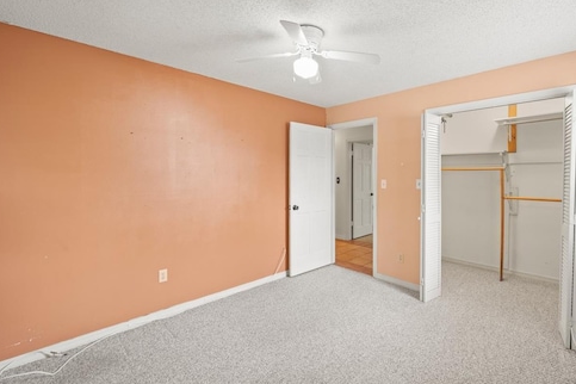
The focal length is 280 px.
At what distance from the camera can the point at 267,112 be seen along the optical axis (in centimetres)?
365

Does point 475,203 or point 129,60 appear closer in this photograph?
point 129,60

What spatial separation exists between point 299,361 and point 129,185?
2083 millimetres

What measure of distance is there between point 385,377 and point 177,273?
7.04 feet

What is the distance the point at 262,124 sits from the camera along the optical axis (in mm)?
3622

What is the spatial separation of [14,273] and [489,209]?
16.3ft

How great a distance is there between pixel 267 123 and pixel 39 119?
82.5 inches

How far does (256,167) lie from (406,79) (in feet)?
6.76

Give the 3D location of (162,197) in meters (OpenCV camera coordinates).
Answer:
(-1.18, 0.03, 2.94)

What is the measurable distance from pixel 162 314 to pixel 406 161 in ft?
10.1

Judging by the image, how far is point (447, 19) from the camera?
171 centimetres

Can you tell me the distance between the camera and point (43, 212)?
241 cm

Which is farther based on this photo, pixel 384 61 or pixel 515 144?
pixel 515 144

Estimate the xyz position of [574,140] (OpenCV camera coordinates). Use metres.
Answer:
(2.24, -0.41, 1.87)

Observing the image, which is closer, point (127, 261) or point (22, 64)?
point (22, 64)

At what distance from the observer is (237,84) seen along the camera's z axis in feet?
11.0

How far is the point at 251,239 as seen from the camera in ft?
11.8

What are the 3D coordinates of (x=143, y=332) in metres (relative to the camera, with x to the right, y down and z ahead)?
(-1.21, 1.20, 2.72)

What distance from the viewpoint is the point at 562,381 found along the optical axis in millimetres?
1669

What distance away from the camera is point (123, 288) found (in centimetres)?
277

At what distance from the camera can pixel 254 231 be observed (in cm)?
363
